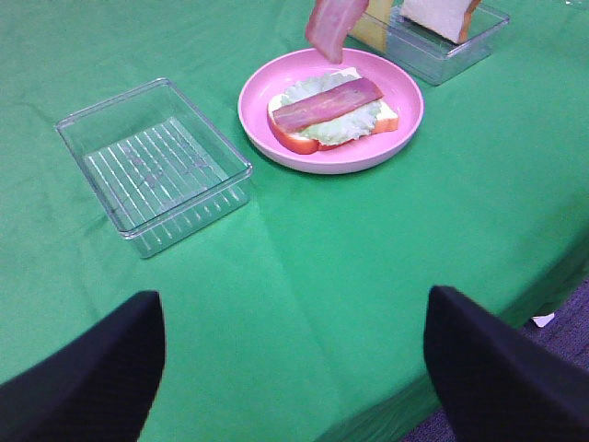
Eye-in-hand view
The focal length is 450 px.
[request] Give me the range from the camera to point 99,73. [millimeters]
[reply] I'd say 629 millimeters.
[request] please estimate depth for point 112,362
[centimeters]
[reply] Maybe 8.9 centimeters.
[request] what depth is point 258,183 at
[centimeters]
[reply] Roughly 48.5 centimeters.
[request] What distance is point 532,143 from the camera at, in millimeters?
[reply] Looks like 510 millimeters.
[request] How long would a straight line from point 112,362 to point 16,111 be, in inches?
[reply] Somewhere around 23.7 inches.
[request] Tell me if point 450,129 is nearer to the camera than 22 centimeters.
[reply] no
